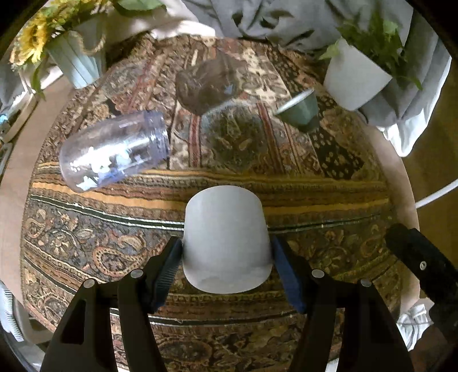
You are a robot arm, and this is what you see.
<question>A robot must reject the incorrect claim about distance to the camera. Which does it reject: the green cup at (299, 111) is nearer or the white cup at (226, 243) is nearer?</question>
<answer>The green cup is nearer.</answer>
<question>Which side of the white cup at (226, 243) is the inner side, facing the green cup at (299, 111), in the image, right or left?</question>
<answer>Right.</answer>
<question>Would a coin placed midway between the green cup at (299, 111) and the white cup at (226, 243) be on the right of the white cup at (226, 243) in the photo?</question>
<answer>Yes.</answer>
